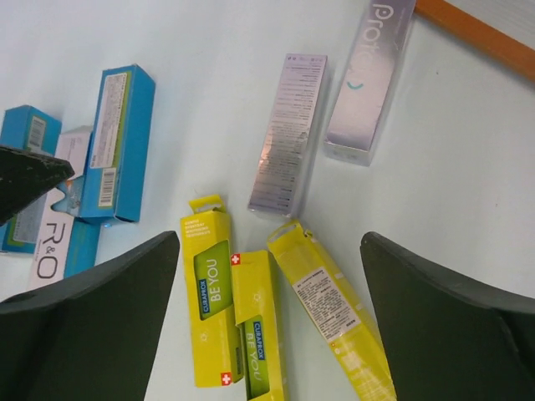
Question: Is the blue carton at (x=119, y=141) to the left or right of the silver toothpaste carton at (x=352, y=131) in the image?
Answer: Left

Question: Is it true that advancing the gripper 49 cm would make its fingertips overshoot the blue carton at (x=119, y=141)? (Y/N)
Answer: Y

